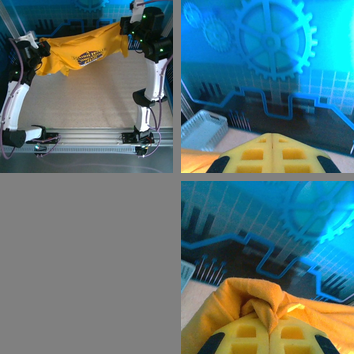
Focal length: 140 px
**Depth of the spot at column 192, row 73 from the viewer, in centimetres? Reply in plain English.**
Roughly 68.9 cm.

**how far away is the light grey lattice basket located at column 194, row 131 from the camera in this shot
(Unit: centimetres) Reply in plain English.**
Estimated at 81.6 cm.

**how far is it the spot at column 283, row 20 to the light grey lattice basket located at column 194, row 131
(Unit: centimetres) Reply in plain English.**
Close to 76.9 cm.

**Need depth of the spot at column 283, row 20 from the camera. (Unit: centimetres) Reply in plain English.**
That's 40.3 cm.

